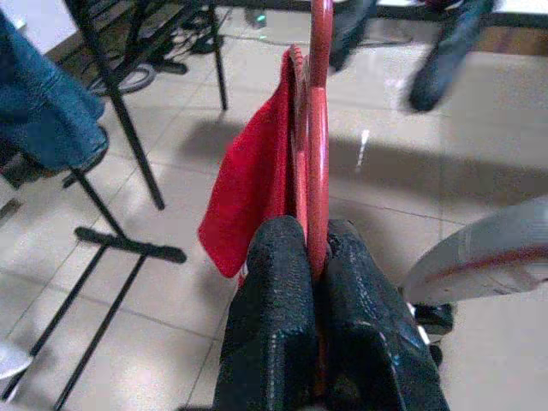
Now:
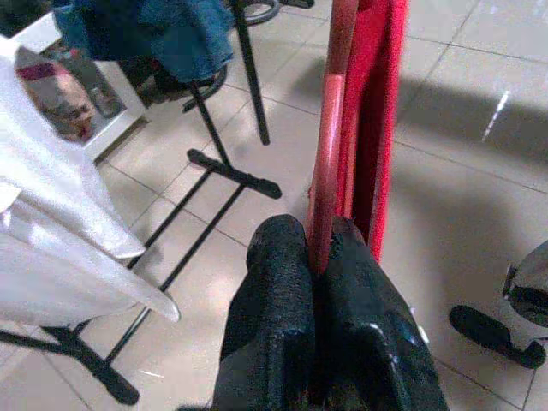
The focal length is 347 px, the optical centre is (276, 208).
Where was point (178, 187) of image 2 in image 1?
[69, 272]
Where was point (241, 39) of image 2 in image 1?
[118, 111]
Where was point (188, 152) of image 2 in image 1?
[76, 231]
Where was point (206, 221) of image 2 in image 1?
[108, 302]
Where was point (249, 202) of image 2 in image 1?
[154, 272]
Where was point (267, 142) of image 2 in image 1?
[163, 207]
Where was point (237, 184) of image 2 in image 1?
[137, 256]
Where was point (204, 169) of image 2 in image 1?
[97, 247]
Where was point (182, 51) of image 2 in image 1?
[56, 134]
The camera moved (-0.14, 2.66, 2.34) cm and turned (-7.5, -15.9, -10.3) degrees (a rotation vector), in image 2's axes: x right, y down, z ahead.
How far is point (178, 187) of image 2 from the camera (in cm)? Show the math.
In image 1: (69, 272)
Lens distortion: small
With the camera's turn undone = (69, 272) rotated by (7.5, 15.9, 10.3) degrees = (181, 196)
Disparity in y = 196 - 187 = 9 px, too small to triangulate
Depth: about 114.3 cm
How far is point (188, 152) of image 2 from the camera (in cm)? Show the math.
In image 1: (76, 231)
Lens distortion: small
With the camera's turn undone = (76, 231) rotated by (7.5, 15.9, 10.3) degrees = (191, 161)
Disparity in y = 161 - 152 = 9 px, too small to triangulate
Depth: about 116.4 cm
